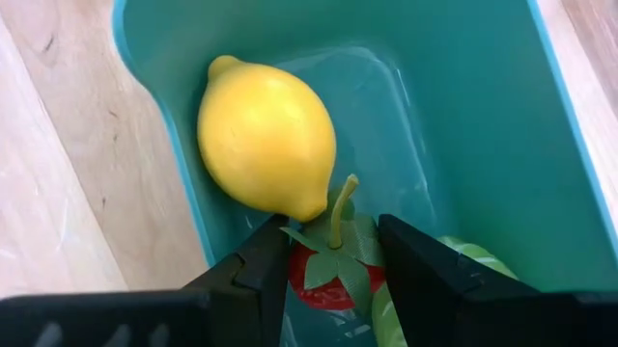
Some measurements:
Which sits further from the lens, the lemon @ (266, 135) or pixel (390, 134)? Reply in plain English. Of pixel (390, 134) and the lemon @ (266, 135), the camera is farther from pixel (390, 134).
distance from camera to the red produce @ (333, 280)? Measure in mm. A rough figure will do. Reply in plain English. The z-distance from the camera to the red produce @ (333, 280) is 89 mm.
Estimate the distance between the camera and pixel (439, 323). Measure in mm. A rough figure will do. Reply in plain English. Pixel (439, 323) lies at roughly 67 mm from the camera.
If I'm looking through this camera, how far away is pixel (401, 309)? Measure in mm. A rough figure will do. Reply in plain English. The camera's distance to pixel (401, 309) comes out to 87 mm.
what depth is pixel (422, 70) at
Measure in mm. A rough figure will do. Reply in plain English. Seen from the camera, pixel (422, 70) lies at a depth of 119 mm.
